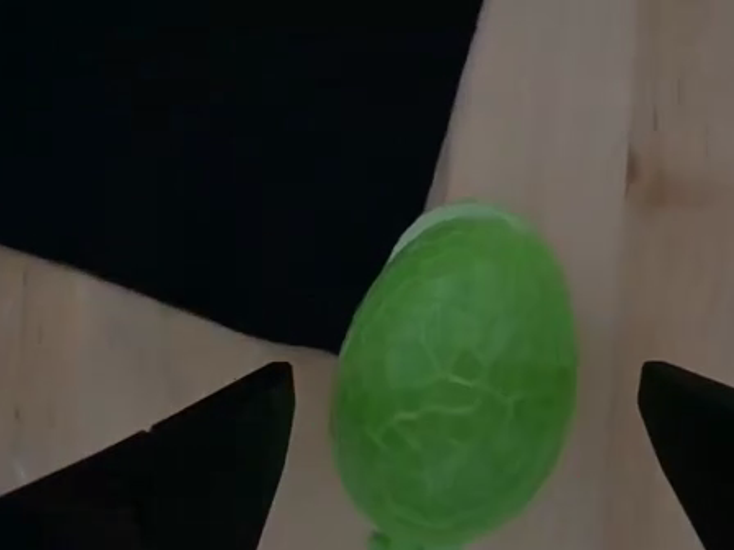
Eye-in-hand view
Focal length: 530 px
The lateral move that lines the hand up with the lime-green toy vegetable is 3 mm left.
